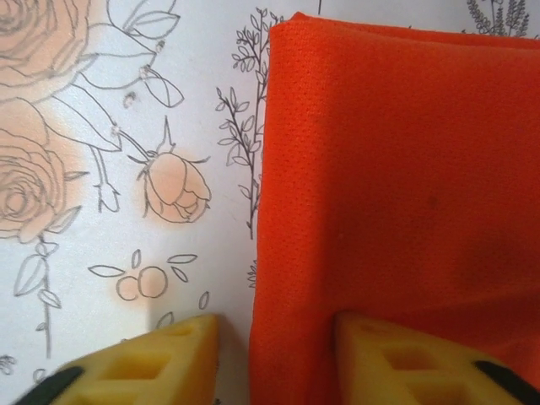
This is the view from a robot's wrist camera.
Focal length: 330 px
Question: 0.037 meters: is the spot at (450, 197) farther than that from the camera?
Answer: Yes.

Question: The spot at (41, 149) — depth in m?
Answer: 0.080 meters.

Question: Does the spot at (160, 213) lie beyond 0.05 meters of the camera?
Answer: Yes.

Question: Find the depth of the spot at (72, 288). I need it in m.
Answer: 0.085 meters.

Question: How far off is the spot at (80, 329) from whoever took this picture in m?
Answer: 0.087 meters.

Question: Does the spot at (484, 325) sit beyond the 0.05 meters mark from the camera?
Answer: Yes.

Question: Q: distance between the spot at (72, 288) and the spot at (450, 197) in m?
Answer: 0.101 meters.

